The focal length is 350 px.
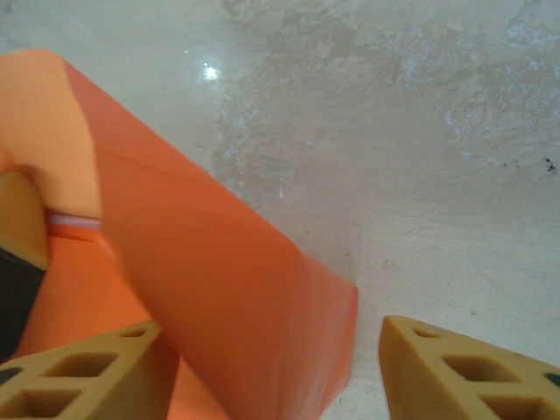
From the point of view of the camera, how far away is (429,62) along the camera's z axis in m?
0.26

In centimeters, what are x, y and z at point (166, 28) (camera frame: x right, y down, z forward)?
(-12.1, -19.5, 37.2)

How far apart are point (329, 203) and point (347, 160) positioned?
36 mm

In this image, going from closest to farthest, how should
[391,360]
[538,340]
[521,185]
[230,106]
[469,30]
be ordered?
[391,360] → [538,340] → [521,185] → [469,30] → [230,106]

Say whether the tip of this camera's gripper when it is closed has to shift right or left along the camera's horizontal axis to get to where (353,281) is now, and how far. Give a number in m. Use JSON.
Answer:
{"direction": "right", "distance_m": 0.053}

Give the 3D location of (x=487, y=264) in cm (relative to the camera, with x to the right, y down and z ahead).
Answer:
(13.4, 3.6, 21.8)

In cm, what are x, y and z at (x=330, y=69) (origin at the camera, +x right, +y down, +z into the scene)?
(4.4, -11.7, 29.0)

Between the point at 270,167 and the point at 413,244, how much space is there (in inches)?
4.98

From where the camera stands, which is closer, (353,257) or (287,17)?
(353,257)

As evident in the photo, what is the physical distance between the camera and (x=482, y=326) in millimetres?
212

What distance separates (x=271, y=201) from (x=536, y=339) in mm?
195

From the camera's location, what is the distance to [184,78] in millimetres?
346

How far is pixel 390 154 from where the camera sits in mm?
256

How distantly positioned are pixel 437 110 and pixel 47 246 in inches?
10.04

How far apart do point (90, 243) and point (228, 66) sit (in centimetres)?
24.2

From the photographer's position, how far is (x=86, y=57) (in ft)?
1.34

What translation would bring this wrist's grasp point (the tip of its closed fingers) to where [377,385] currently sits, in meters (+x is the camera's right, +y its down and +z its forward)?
(0.064, 0.082, 0.130)

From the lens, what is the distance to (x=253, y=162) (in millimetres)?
295

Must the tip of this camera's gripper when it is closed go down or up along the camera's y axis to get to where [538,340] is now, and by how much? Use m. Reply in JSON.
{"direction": "down", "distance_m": 0.044}

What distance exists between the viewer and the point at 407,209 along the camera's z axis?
0.24 metres

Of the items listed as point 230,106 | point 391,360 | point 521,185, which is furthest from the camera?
point 230,106

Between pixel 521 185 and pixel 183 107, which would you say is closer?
pixel 521 185

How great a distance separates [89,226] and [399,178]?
0.20m

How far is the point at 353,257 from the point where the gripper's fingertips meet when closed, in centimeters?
16.4

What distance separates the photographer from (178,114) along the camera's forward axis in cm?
33.7

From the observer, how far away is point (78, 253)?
14.0cm

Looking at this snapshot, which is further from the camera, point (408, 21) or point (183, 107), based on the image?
point (183, 107)
